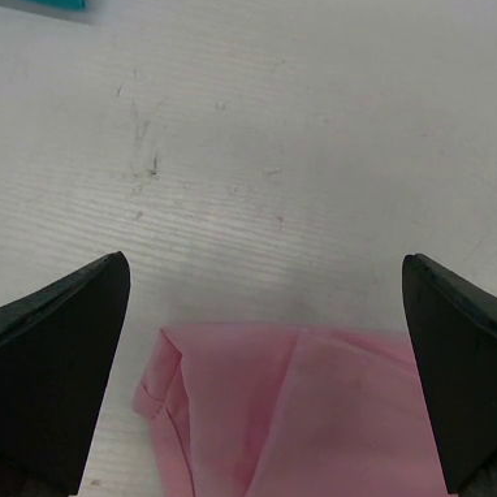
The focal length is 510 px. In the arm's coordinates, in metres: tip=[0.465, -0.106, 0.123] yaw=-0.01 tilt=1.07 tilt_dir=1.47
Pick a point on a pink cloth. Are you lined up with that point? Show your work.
Pink cloth: pixel (269, 416)
Spot straight below the gripper: (242, 276)
Offset right in the picture ≈ 0.015 m
Offset up in the picture ≈ -0.066 m
Picture right, in the arm's axes = (cos(yaw), sin(yaw)) = (cos(-0.01), sin(-0.01)) = (1.000, -0.010)
Picture up, in the arm's axes = (-sin(yaw), cos(yaw)) = (0.010, 1.000)
Move = offset right · picture right + offset up · picture up = 0.015 · (1.000, -0.010) + (-0.066) · (0.010, 1.000) = (0.014, -0.066) m
New position = tip + move = (0.465, -0.106) + (0.014, -0.066) = (0.479, -0.172) m
Length of the move = √(0.014² + (-0.066)²) = 0.067 m
Lined up (within 0.02 m)? 0.067 ≥ 0.02, so no
